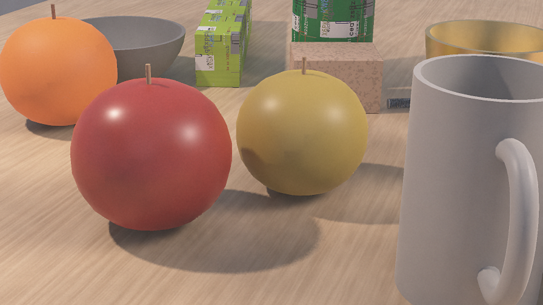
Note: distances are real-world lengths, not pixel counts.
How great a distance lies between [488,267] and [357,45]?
0.304m

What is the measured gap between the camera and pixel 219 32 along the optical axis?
61.1 cm

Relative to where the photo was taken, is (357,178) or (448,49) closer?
(448,49)

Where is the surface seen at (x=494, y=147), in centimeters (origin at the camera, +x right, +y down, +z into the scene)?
(8.8, -0.2, 30.1)

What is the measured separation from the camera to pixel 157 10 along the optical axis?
875 millimetres

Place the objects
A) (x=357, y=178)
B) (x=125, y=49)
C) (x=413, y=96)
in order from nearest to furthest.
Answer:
(x=413, y=96) → (x=357, y=178) → (x=125, y=49)

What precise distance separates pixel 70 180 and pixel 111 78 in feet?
0.319

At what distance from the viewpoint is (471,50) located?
415 millimetres

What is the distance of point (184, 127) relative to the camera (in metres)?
0.370

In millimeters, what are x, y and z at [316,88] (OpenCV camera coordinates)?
(25, -35, 416)

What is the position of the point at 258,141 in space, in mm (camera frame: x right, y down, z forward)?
(-7, -6, 415)

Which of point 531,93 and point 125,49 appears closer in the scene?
point 531,93

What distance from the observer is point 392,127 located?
0.549 metres

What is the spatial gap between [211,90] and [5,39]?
10.23 inches

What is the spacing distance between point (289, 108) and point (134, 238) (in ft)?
0.349

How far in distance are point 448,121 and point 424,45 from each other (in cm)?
46.7

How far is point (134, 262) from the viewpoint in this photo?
0.377 metres

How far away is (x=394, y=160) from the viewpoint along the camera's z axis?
49.6 cm

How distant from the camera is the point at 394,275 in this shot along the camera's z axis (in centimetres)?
37.0

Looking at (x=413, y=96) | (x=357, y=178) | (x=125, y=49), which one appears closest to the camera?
(x=413, y=96)

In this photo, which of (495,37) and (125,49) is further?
(125,49)

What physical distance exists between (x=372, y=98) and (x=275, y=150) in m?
0.179

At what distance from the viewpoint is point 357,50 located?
0.580m
